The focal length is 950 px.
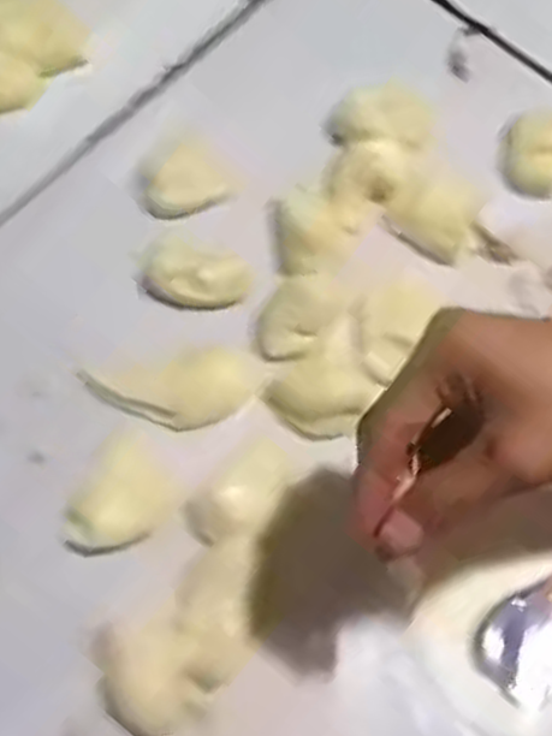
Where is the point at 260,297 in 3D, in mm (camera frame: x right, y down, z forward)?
(-8, -39, 521)

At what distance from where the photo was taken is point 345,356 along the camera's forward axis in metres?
0.501

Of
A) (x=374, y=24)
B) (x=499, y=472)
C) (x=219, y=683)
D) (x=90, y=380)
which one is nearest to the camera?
(x=499, y=472)

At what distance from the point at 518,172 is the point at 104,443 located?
28.2 centimetres

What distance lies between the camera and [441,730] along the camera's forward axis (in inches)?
17.55

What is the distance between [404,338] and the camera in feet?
1.656

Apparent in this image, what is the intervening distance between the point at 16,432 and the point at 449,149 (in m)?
0.289

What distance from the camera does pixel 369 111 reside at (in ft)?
1.826

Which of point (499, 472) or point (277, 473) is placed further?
point (277, 473)

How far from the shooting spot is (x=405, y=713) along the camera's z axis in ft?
1.472

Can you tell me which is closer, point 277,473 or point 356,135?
point 277,473

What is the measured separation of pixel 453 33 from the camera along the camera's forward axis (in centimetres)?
59.6

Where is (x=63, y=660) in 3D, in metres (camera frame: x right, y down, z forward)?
(-0.101, 0.139, 0.453)

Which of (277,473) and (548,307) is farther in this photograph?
(548,307)

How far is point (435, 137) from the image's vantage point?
545 millimetres

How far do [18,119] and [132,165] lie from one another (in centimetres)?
8.0

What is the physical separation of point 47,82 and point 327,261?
0.211 meters

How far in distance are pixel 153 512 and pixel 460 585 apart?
0.158m

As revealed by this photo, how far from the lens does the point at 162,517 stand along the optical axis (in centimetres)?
47.9

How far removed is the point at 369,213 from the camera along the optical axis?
21.43 inches

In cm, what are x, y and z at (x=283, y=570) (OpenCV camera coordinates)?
(0.4, 9.9, 46.3)

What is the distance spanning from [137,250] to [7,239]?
0.081m

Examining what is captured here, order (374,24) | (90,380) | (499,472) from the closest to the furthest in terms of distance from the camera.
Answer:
(499,472), (90,380), (374,24)
